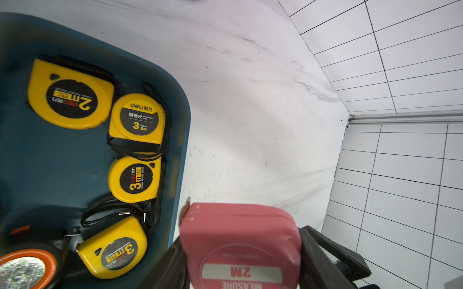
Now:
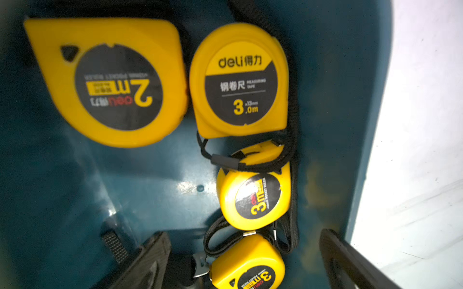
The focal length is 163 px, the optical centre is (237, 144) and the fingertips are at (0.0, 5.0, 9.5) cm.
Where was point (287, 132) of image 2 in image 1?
[162, 147]
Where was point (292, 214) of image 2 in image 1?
[157, 198]
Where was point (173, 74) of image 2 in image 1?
[105, 102]
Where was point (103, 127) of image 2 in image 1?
[53, 111]
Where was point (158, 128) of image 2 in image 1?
[86, 122]
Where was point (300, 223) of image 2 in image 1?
[162, 204]
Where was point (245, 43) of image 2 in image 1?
[145, 102]
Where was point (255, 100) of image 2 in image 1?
[146, 125]
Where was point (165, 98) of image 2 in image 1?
[97, 110]
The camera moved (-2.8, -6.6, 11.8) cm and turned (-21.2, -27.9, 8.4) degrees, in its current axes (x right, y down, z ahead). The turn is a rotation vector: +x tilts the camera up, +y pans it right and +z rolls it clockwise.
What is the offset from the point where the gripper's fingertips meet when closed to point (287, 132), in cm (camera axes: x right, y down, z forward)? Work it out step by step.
Match in image 1: (162, 147)
Lens distortion: small
With the camera's turn undone = (162, 147) rotated by (21.2, 27.9, -8.4) degrees = (242, 91)
Parallax in x = 242 − 287 = -45 px
Pixels from centre = 242 − 237 = 5 px
Depth = (focal length × move right − pixels from centre × move ahead) / parallax = (163 × (-2.8) − 5 × 11.8) / (-45) = (-456.4 − 59) / (-45) = -515.4 / (-45) = 11.5 cm
Right of the camera = (x − centre x) × depth / focal length = (287 − 237) × 11.5 / 163 = 3.5 cm
Down from the camera = (y − centre y) × depth / focal length = (132 − 144) × 11.5 / 163 = -0.8 cm
Offset = (right, down, depth) − fingertips = (3.5, -0.8, 11.5) − (0.0, 5.0, 9.5) = (3.5, -5.8, 2.0) cm
Between the fingers? no
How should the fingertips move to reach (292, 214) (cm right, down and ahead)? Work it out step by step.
Match in image 1: (157, 198)
Lens distortion: small
With the camera's turn undone = (157, 198) rotated by (21.2, 27.9, -8.4) degrees = (247, 137)
Parallax in y = 137 − 214 = -77 px
Pixels from centre = 137 − 144 = -7 px
Depth = (focal length × move down − pixels from centre × move ahead) / parallax = (163 × (-6.6) − (-7) × 11.8) / (-77) = (-1075.8 − (-82.6)) / (-77) = -993.2 / (-77) = 12.9 cm
Right of the camera ≈ 4.3 cm
Down from the camera ≈ 5.2 cm
Offset = (right, down, depth) − fingertips = (4.3, 5.2, 12.9) − (0.0, 5.0, 9.5) = (4.3, 0.2, 3.4) cm
Between the fingers? no
